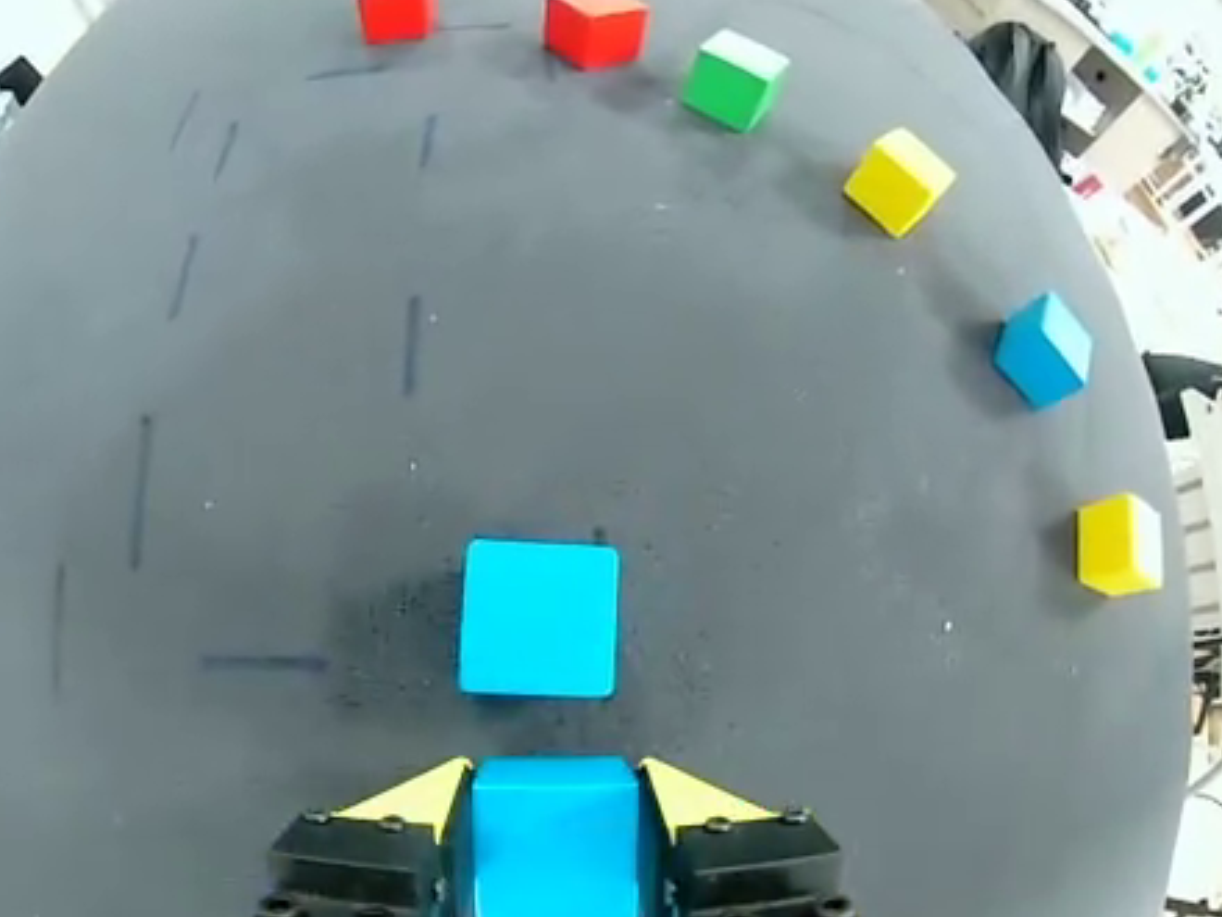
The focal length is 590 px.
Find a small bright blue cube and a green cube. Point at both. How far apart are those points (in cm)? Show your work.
Small bright blue cube: at (542, 601), depth ≈ 11.5 cm
Green cube: at (734, 81), depth ≈ 16.1 cm
Difference across the image ≈ 19.8 cm
Depth difference = 16.1 - 11.5 = 4.6 cm
Distance = √(difference across the image² + depth difference²) = √(19.8² + 4.6²) = 20.3 cm
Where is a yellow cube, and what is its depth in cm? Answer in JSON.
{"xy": [901, 179], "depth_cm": 15.6}
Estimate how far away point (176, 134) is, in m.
0.168
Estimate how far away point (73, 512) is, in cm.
13.8
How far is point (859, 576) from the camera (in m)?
0.153
